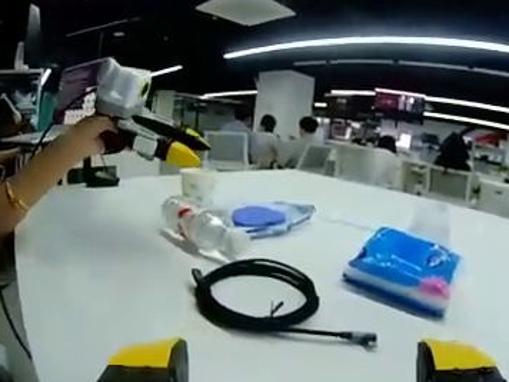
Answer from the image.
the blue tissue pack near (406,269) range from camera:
33 centimeters.
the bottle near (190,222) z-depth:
40 centimeters.
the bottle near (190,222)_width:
5 centimeters.
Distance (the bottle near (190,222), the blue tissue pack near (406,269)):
28 centimeters.
